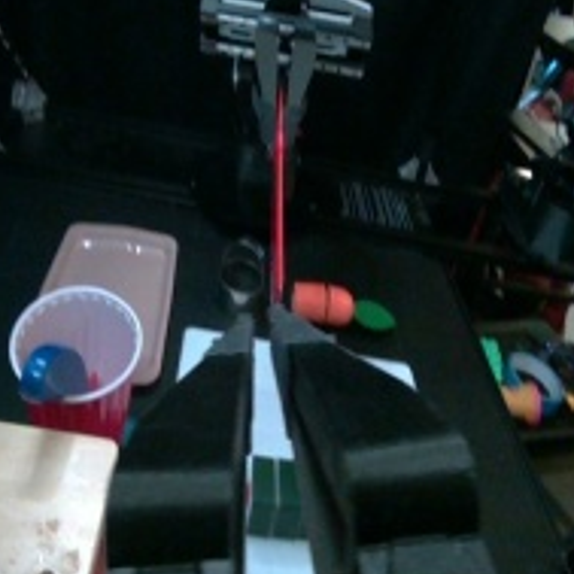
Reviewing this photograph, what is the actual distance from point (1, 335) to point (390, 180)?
0.655 meters

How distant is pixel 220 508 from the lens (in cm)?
7.0

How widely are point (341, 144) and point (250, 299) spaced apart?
34.7 cm

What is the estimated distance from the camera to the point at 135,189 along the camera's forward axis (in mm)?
744

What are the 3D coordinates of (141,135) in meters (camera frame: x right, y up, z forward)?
(-0.260, 0.203, 0.810)

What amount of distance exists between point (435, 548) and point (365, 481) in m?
0.013

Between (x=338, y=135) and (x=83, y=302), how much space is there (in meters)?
0.539

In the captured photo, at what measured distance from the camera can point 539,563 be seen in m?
0.433

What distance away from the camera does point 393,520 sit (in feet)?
0.239

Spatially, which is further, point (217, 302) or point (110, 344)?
point (217, 302)

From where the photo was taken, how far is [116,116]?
0.811 metres

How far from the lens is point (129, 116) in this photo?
2.667ft

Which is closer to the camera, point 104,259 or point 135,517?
point 135,517

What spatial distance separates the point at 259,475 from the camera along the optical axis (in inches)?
16.00

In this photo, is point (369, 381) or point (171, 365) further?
point (171, 365)

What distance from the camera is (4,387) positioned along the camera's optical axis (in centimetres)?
44.5

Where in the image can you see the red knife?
(277,156)

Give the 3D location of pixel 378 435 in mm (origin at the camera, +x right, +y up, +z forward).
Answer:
(15, -18, 79)
